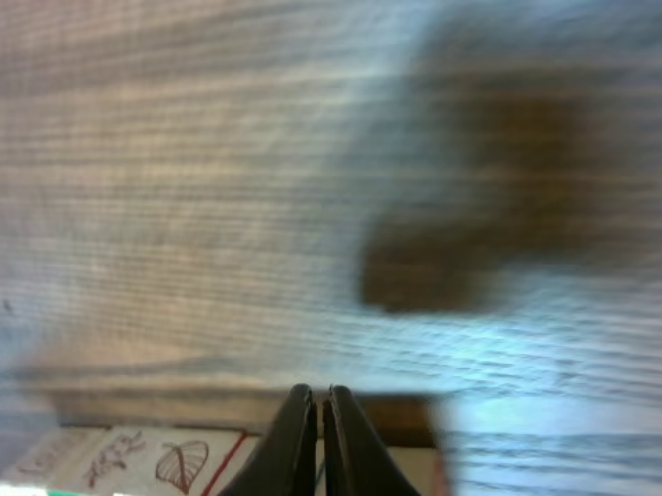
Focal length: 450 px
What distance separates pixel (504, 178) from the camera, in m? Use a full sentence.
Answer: The distance between the camera and pixel (504, 178) comes out to 0.093 m.
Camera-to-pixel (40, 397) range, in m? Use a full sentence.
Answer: Pixel (40, 397) appears at a camera distance of 0.174 m.
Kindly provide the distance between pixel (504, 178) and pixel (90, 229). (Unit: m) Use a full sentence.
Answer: distance from pixel (504, 178) to pixel (90, 229) is roughly 0.117 m
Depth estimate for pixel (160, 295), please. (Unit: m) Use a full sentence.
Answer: From the lens, pixel (160, 295) is about 0.134 m away.
